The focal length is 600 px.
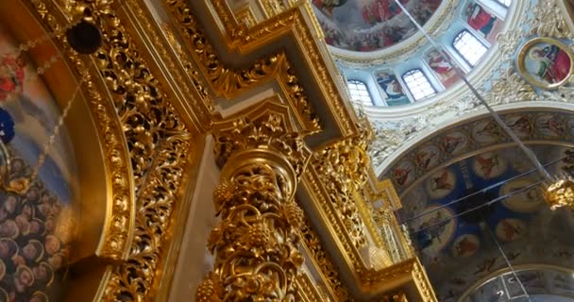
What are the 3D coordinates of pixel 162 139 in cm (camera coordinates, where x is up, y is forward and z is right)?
(7, 369, -76)

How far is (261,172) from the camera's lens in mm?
3414

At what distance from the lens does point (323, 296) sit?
4863 mm

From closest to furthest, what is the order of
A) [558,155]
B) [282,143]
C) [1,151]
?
[1,151] → [282,143] → [558,155]

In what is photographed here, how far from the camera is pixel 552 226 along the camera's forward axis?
53.2 ft

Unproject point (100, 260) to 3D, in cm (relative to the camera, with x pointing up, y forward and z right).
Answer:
(-52, 283, -88)

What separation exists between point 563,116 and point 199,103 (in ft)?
40.4

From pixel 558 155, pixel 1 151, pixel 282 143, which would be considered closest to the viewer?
pixel 1 151

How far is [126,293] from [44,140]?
88 centimetres

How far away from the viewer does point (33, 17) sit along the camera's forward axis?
10.1 ft

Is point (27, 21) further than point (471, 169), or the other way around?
point (471, 169)

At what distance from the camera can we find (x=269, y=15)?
5.66 meters

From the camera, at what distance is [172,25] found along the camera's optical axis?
164 inches

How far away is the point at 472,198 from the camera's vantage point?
16344 millimetres

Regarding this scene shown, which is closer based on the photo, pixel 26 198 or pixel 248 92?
pixel 26 198

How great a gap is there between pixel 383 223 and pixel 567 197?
2889 mm

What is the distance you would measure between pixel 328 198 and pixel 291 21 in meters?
1.70

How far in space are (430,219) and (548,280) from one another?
3.85m

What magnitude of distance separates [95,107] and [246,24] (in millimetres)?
1817

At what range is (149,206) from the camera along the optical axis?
3260mm

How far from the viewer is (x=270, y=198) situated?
10.5 feet

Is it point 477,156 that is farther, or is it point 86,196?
point 477,156

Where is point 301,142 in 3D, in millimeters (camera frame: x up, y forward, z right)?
(57, 3830, 93)
